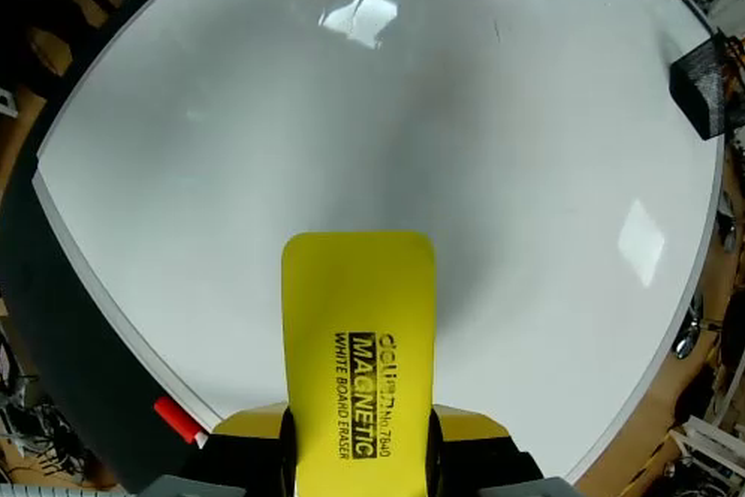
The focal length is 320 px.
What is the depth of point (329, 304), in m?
0.091
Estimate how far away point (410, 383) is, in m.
0.089
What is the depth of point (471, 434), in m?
0.077
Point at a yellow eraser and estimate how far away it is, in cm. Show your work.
Pixel: (358, 288)
Opposite edges: (287, 376), (431, 376)
Apparent size = 431 - 287 = 144 px
True size ≈ 4.3 cm
Distance from the camera = focal length · true size / apparent size = 320 · 4.3 / 144 = 9.6 cm
